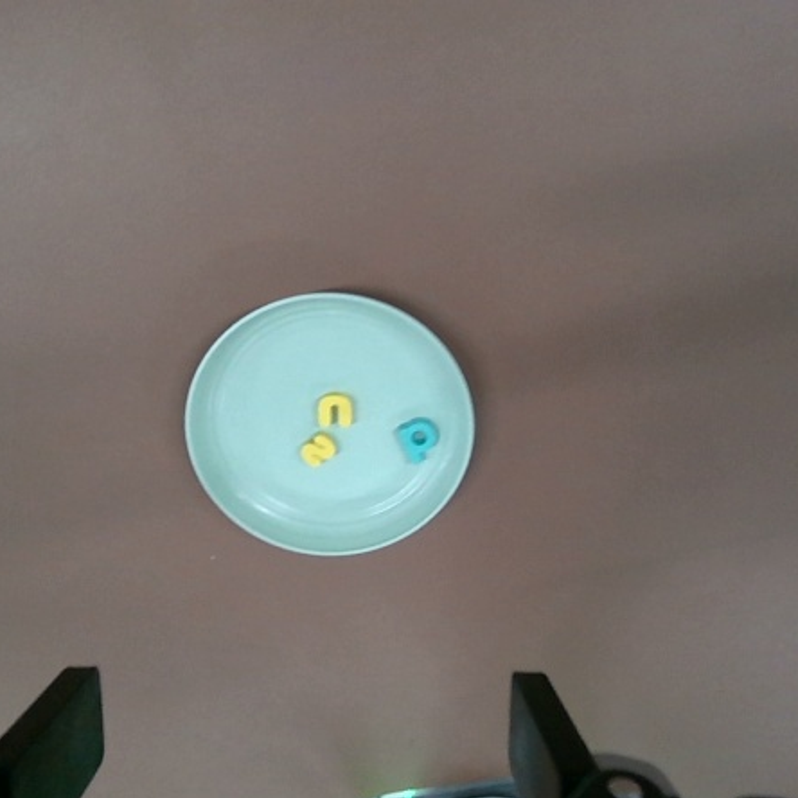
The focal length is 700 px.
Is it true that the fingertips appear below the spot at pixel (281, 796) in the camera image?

No.

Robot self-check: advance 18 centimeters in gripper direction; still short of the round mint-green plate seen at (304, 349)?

Yes.

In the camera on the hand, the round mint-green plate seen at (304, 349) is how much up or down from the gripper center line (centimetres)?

8.1 centimeters up in the wrist view.

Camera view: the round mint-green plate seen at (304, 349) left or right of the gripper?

I'm going with left.

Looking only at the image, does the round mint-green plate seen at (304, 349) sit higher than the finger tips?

Yes.

